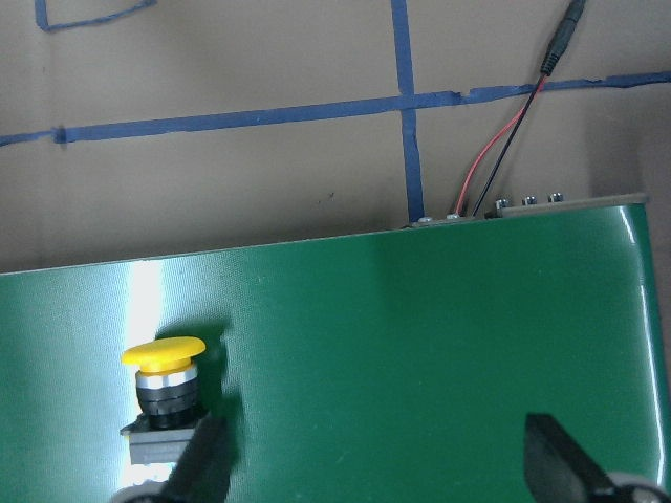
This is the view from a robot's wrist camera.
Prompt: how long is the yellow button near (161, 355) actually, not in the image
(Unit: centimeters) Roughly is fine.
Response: 4

